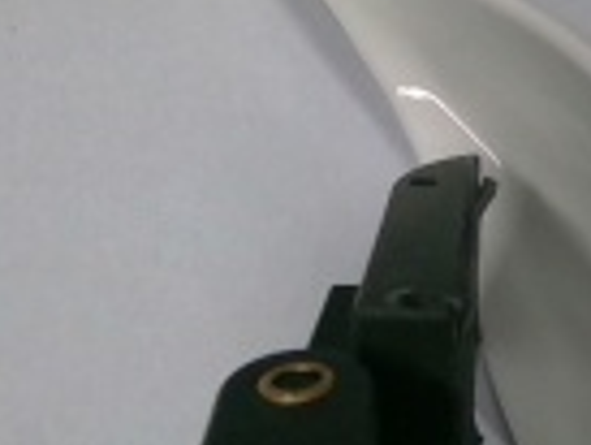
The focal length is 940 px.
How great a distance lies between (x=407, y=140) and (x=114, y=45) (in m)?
0.049

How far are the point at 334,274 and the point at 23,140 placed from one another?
1.87 inches

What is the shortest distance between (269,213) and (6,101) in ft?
0.131

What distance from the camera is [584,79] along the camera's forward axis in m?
0.089

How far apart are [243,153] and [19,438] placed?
42 millimetres

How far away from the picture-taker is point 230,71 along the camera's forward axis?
0.126 meters

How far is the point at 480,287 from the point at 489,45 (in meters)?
0.025

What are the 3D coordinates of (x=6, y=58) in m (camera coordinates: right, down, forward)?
(-0.038, -0.022, 0.135)

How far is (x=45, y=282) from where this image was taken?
125 millimetres

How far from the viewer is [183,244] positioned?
0.121 m

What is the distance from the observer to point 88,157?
0.419 feet

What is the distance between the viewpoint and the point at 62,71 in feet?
0.434

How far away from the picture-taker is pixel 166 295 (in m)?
0.120

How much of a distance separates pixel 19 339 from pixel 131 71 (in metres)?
0.036

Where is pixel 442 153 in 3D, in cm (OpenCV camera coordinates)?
(1.6, -0.7, 9.9)

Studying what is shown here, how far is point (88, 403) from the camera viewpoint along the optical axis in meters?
0.119

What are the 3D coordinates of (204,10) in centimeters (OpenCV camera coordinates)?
(-1.2, -2.8, 12.9)

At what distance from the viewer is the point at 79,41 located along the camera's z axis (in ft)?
0.435
